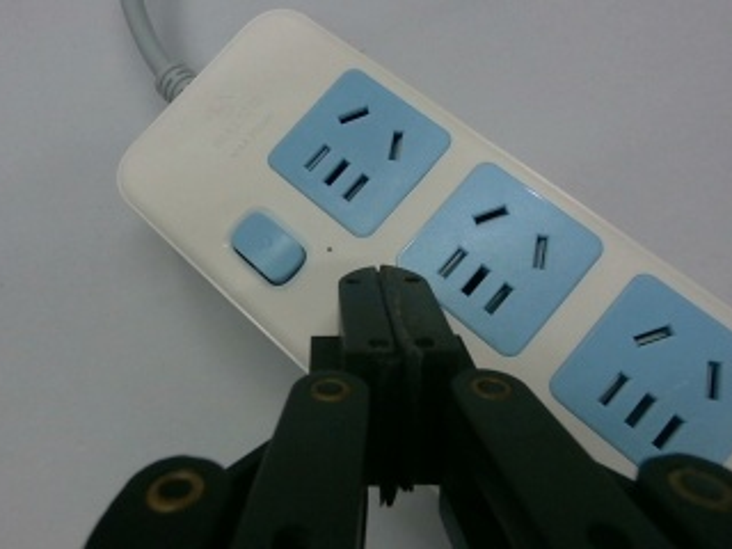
Give a pixel on the power strip, and its distance along the optical axis in cm. If something is missing from the image, reply 'none'. -> [472, 245], 11.4 centimetres
How long would a straight line from the surface at [72, 158] to the surface at [561, 76] be? -> 16.3 centimetres.
